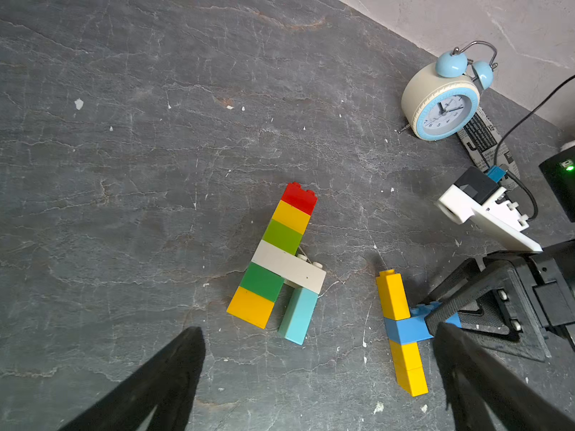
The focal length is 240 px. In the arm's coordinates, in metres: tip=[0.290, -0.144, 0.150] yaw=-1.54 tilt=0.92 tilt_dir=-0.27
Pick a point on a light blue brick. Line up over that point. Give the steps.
Light blue brick: pixel (298, 317)
Where the gripper would land: (264, 327)
Gap right in the picture ≈ 0.021 m
Gap up in the picture ≈ 0.008 m
Picture right, in the arm's axes = (cos(yaw), sin(yaw)) = (cos(-1.54), sin(-1.54)) = (0.031, -1.000)
Picture up, in the arm's axes = (-sin(yaw), cos(yaw)) = (1.000, 0.031)
Move = gap right * picture right + gap up * picture up = 0.021 * (0.031, -1.000) + 0.008 * (1.000, 0.031) = (0.009, -0.021) m
New position = tip + move = (0.290, -0.144) + (0.009, -0.021) = (0.299, -0.165) m
Length of the move = sqrt(0.009^2 + (-0.021)^2) = 0.023 m
Already lined up (within 0.02 m)? 0.023 >= 0.02, so no
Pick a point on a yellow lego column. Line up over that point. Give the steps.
Yellow lego column: pixel (394, 295)
Where the gripper would land: (264, 327)
Gap right in the picture ≈ 0.119 m
Gap up in the picture ≈ 0.025 m
Picture right, in the arm's axes = (cos(yaw), sin(yaw)) = (cos(-1.54), sin(-1.54)) = (0.031, -1.000)
Picture up, in the arm's axes = (-sin(yaw), cos(yaw)) = (1.000, 0.031)
Move = gap right * picture right + gap up * picture up = 0.119 * (0.031, -1.000) + 0.025 * (1.000, 0.031) = (0.029, -0.118) m
New position = tip + move = (0.290, -0.144) + (0.029, -0.118) = (0.319, -0.262) m
Length of the move = sqrt(0.029^2 + (-0.118)^2) = 0.122 m
Already lined up (within 0.02 m)? 0.122 >= 0.02, so no
